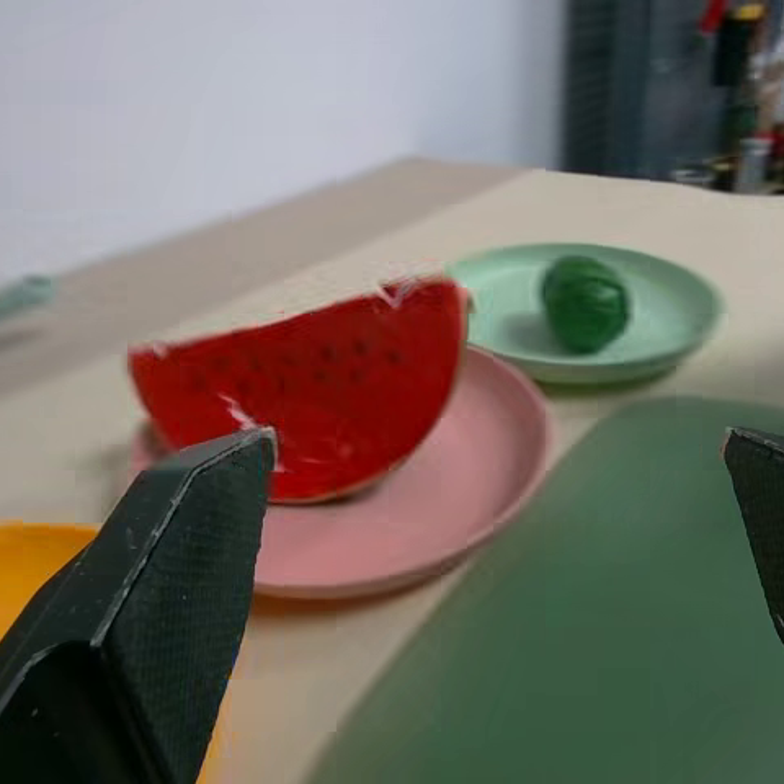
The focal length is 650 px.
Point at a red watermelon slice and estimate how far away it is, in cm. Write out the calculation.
Pixel: (351, 379)
Edges: (165, 440), (457, 367)
Size in pixels = sqrt((457 - 165)^2 + (440 - 367)^2) = 301 px
Real size: about 13.7 cm
Distance = focal length * real size / size in pixels = 650 * 13.7 / 301 = 29.6 cm
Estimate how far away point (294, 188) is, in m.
0.770
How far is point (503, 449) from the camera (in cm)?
31.1
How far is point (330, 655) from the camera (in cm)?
22.4
